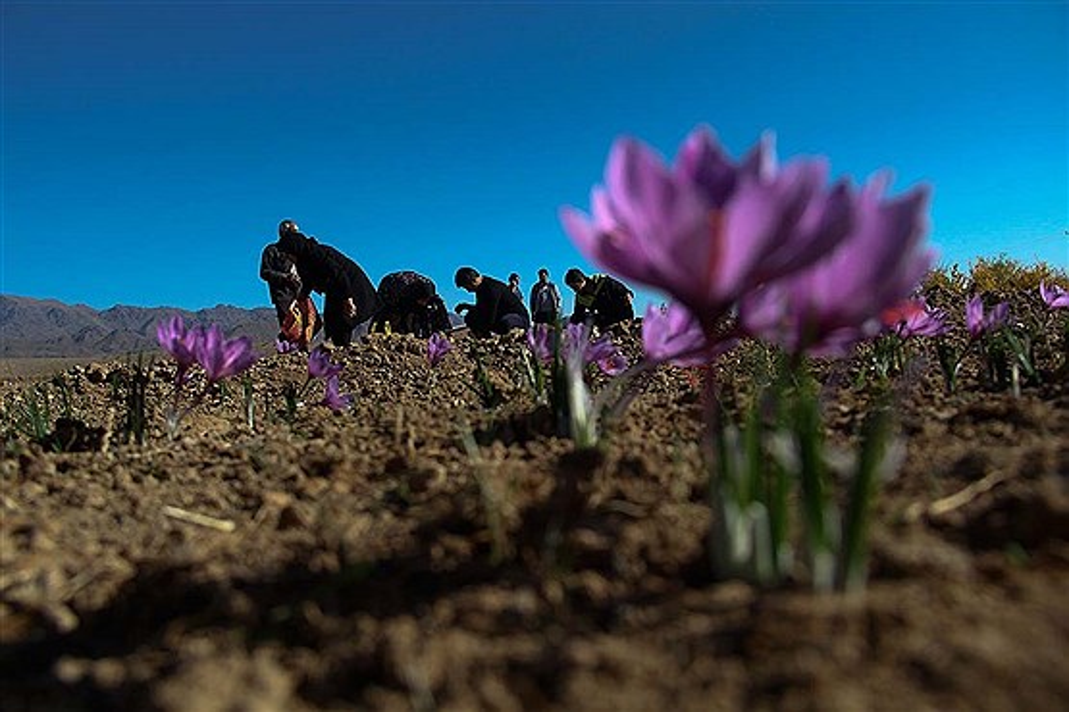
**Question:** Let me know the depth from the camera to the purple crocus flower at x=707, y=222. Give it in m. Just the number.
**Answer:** 0.30

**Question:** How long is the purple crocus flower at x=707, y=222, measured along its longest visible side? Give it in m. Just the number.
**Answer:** 0.07

